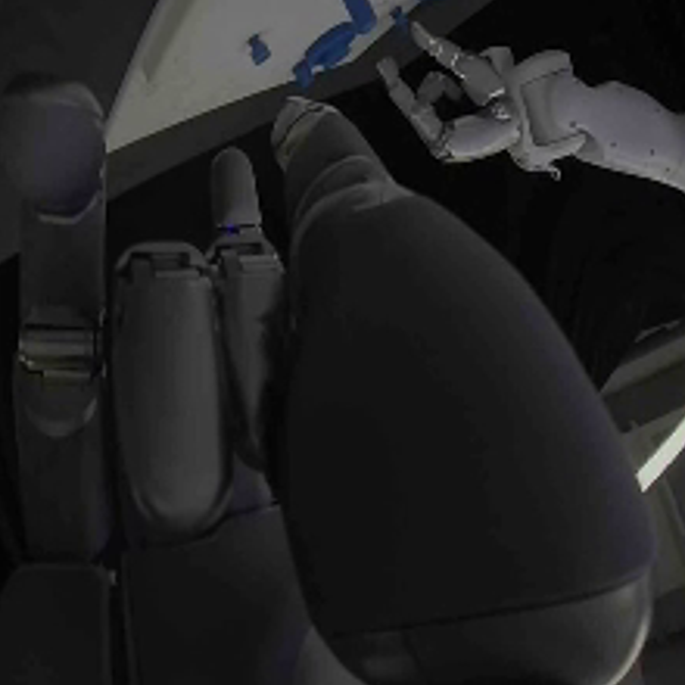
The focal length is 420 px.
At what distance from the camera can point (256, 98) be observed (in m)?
0.437

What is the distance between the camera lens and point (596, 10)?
35.06 inches

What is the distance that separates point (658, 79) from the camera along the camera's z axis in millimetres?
961

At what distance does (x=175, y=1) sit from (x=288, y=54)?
0.184 m

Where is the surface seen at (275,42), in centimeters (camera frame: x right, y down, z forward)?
(-5.2, -18.5, 28.6)

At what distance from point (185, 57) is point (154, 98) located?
0.070m

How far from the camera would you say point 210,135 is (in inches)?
18.11

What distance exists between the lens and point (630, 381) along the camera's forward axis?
2692 millimetres

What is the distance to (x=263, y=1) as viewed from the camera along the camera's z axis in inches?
8.24

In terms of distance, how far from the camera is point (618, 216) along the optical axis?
1138 millimetres

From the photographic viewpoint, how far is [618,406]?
2665 millimetres

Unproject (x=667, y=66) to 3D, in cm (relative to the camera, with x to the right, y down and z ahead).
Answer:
(103.2, -63.9, 95.1)

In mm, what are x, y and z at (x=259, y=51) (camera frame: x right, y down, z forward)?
(-56, -155, 247)

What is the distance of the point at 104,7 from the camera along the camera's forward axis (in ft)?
0.494
